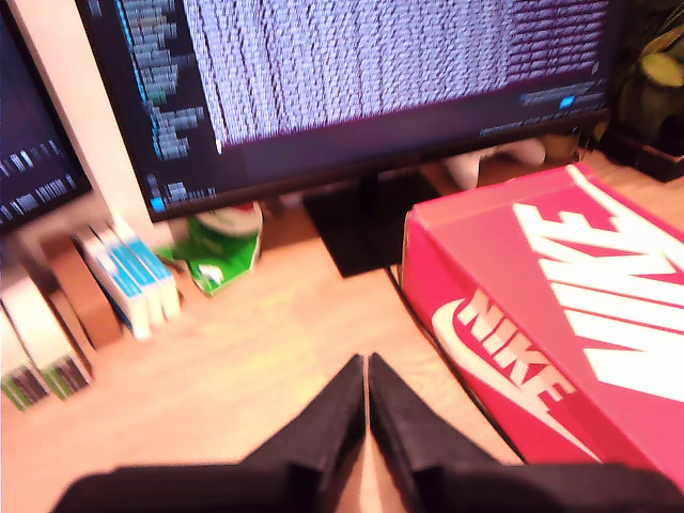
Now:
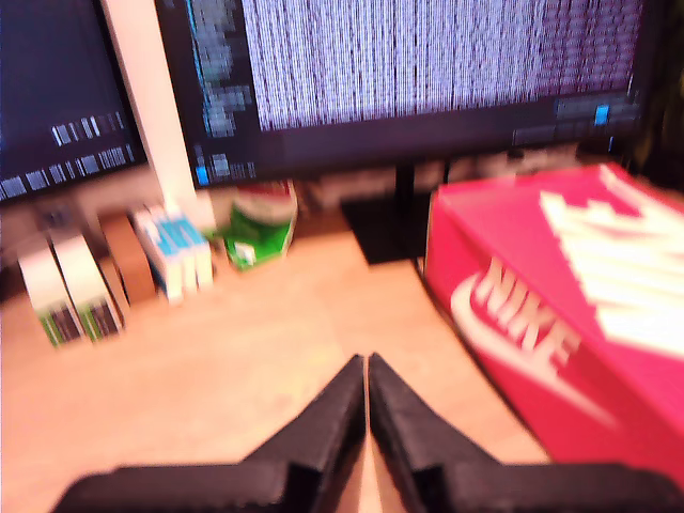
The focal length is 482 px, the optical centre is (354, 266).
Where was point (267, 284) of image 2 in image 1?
[240, 308]
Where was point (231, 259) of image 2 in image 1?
[197, 284]
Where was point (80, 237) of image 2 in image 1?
[27, 279]
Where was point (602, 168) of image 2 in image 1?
[571, 171]
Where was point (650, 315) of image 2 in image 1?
[636, 353]
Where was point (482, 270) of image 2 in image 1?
[465, 298]
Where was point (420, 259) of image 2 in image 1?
[394, 267]
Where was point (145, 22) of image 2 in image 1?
[71, 35]
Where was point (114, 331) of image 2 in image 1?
[84, 385]
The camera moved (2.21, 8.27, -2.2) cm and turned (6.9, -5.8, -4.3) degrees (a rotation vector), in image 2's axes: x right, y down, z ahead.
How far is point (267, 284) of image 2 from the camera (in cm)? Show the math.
Match in image 1: (240, 308)
Lens distortion: small
Corrected for the turn = (240, 308) rotated by (-6.9, 5.8, 4.3) degrees = (284, 359)
Disparity in y = 359 - 284 = 75 px
Pixels from centre = 359 - 266 = 93 px
Depth = (focal length × move down - pixels from centre × move ahead) / disparity = (482 × 8.27 - 93 × (-2.2)) / 75 = (3986.14 - (-204.6)) / 75 = 4190.74 / 75 = 55.9 cm
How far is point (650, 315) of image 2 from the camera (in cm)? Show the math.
Match in image 1: (636, 353)
Lens distortion: small
Corrected for the turn = (636, 353) rotated by (-6.9, 5.8, 4.3) degrees = (707, 448)
Disparity in y = 448 - 315 = 133 px
Pixels from centre = 448 - 266 = 182 px
Depth = (focal length × move down - pixels from centre × move ahead) / disparity = (482 × 8.27 - 182 × (-2.2)) / 133 = (3986.14 - (-400.4)) / 133 = 4386.54 / 133 = 33.0 cm
